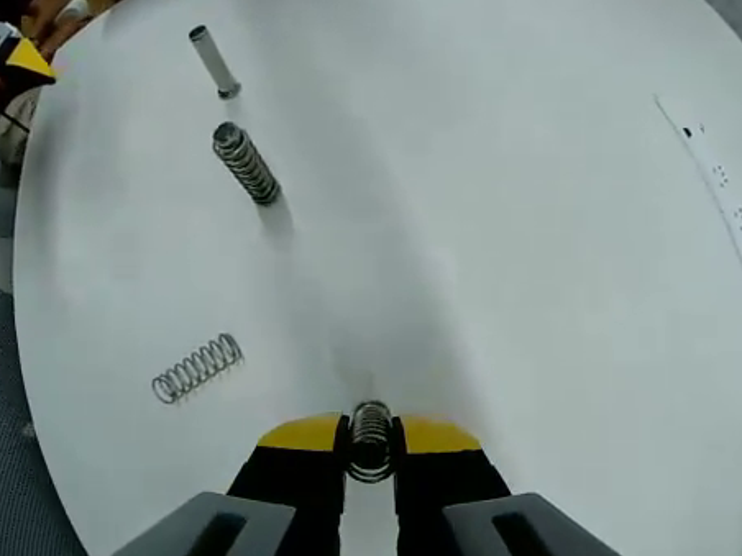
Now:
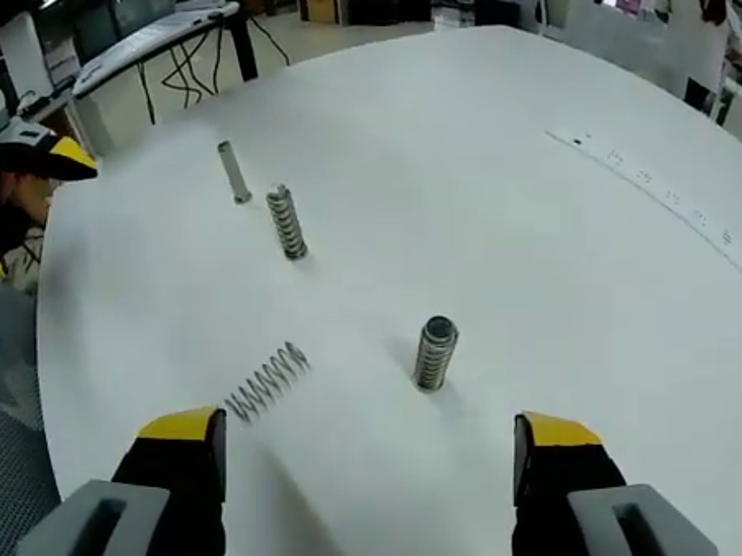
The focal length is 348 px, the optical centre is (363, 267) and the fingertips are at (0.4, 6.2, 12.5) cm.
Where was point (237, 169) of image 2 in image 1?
[219, 60]
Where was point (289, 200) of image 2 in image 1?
[248, 147]
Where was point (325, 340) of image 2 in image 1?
[266, 330]
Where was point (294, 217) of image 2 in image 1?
[258, 165]
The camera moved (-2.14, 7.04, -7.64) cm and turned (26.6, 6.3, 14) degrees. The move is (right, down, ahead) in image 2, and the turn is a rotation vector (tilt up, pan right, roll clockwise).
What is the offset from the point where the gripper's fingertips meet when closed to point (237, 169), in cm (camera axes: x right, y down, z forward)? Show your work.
Same point in image 1: (219, 60)
Lens distortion: too large to triangulate
Estimated depth: about 26.8 cm
Right of the camera: about -10.5 cm
Down from the camera: about -8.1 cm
From the fingertips = (right, down, depth) - fingertips = (-10.5, -8.1, 26.8) - (0.4, 6.2, 12.5) = (-10.9, -14.3, 14.3) cm
Would closing now pinch that exact spot? no
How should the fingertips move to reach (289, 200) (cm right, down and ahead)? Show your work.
Same point in image 1: (248, 147)
Lens distortion: small
Corrected for the turn = (248, 147) rotated by (-26.6, -6.3, -14) degrees = (201, 347)
Disparity in y = 347 - 200 = 147 px
Pixels from centre = 347 - 267 = 80 px
Depth = (focal length * move down - pixels from centre * move ahead) / disparity = (348 * 7.04 - 80 * (-7.64)) / 147 = (2449.92 - (-611.2)) / 147 = 3061.12 / 147 = 20.8 cm
Right of the camera = (x - centre x) * depth / focal length = (289 - 363) * 20.8 / 348 = -4.4 cm
Down from the camera = (y - centre y) * depth / focal length = (200 - 267) * 20.8 / 348 = -4.0 cm
From the fingertips = (right, down, depth) - fingertips = (-4.4, -4.0, 20.8) - (0.4, 6.2, 12.5) = (-4.8, -10.2, 8.3) cm
Would closing now pinch that exact spot? no
